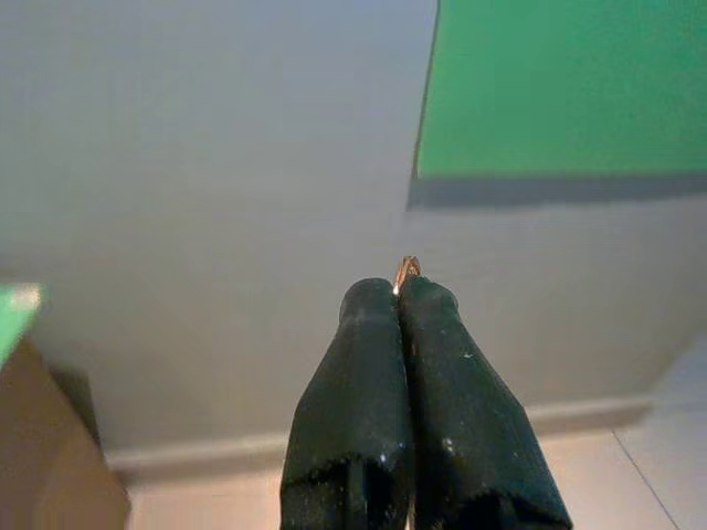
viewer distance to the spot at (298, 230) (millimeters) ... 518
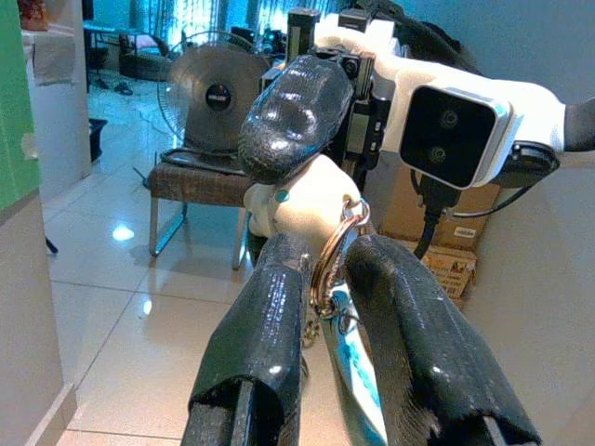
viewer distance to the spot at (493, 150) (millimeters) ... 163
